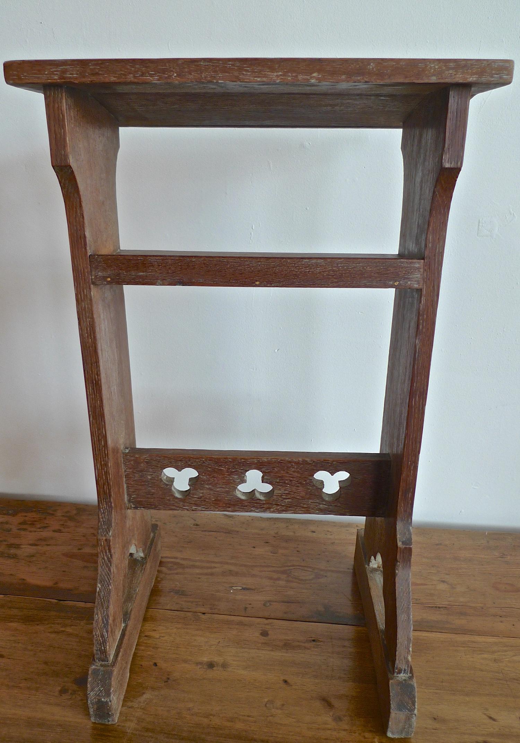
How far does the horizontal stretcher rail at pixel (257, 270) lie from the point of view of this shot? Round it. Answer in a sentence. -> Measured from the camera, the horizontal stretcher rail at pixel (257, 270) is 0.83 metres away.
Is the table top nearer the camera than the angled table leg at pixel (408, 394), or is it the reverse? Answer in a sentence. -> In this photo, of the table top and the angled table leg at pixel (408, 394), the one closer to the camera is the table top.
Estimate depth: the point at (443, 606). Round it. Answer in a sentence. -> The point at (443, 606) is at a depth of 1.07 metres.
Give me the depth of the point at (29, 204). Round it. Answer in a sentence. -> The point at (29, 204) lies at roughly 1.15 metres from the camera.
